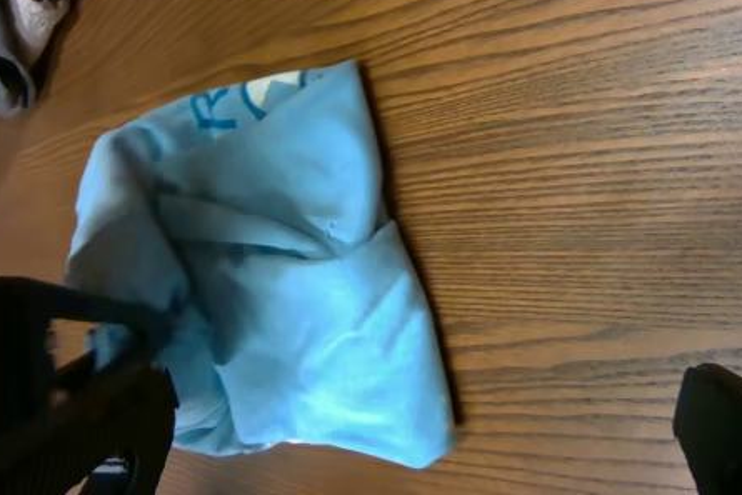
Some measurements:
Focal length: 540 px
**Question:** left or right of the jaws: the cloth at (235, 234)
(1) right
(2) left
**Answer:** 2

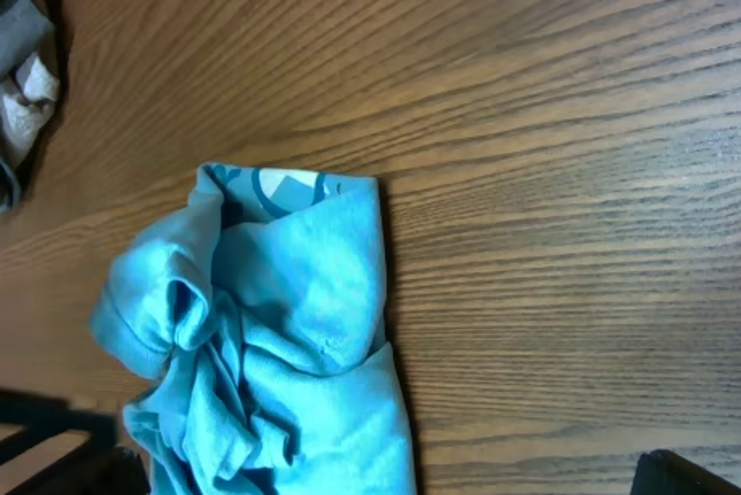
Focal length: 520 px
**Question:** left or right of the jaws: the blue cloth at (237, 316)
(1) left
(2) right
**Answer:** 1

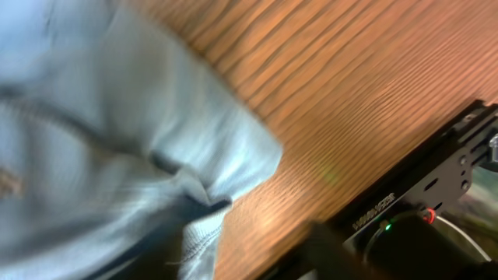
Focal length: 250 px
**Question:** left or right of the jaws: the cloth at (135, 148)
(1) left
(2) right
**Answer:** 1

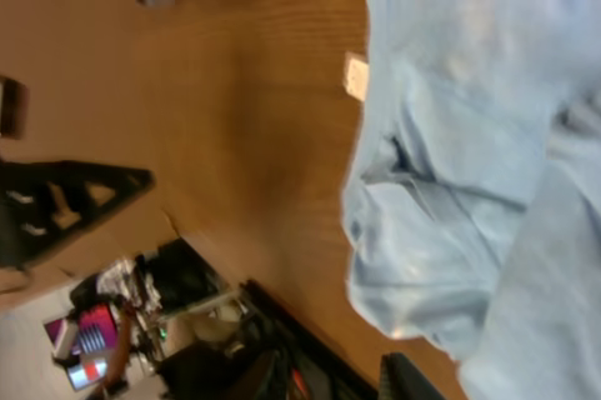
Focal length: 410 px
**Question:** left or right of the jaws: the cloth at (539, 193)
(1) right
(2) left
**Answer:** 1

